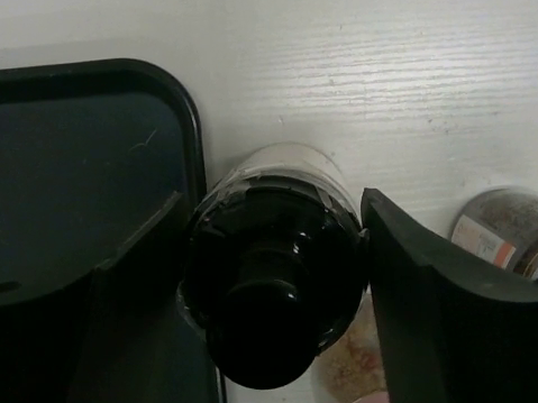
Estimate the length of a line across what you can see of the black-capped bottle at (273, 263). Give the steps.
Real size ≈ 5.0 cm
Opposite edges: (206, 196), (343, 333)
Size in the image = √((343 - 206)² + (333 - 196)²) = 194 px
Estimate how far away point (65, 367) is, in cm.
6.2
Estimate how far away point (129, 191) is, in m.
0.240
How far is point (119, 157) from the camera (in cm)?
24.0
